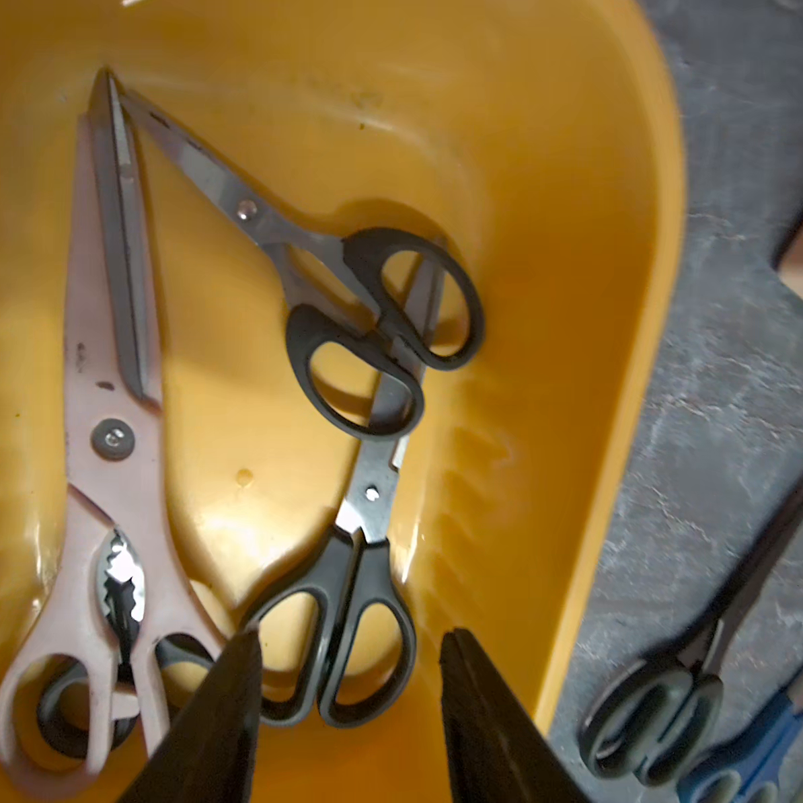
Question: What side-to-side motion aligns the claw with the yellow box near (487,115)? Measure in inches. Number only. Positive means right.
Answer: 1.4

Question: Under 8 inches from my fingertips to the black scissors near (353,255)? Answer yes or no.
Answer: Yes

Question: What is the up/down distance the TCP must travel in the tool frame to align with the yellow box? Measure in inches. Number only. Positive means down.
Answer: -3.8

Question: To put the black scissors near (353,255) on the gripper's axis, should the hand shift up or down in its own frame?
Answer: up

